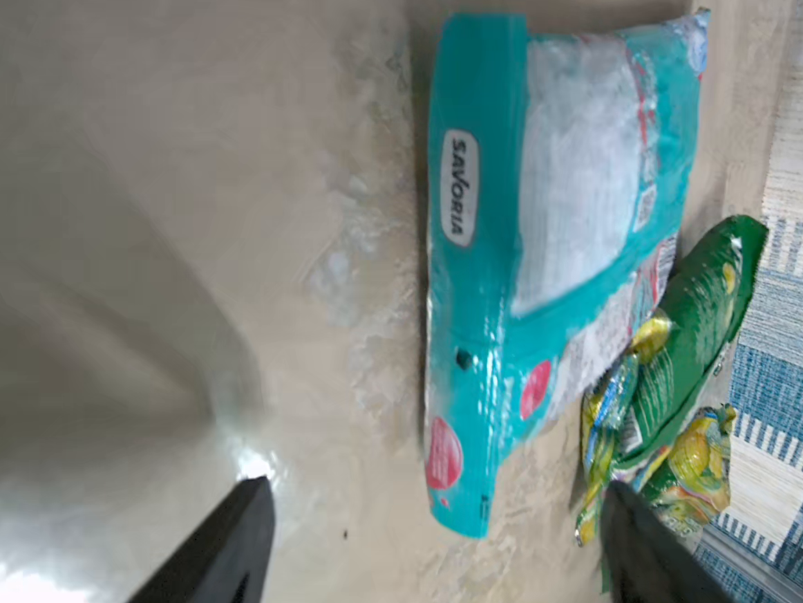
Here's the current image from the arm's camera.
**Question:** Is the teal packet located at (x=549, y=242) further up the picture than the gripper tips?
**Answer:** Yes

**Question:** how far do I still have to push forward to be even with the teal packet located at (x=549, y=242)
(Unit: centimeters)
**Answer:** Roughly 3.9 centimetres

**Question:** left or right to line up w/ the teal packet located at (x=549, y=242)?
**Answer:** Right

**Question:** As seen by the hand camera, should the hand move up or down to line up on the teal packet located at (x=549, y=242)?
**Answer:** Up

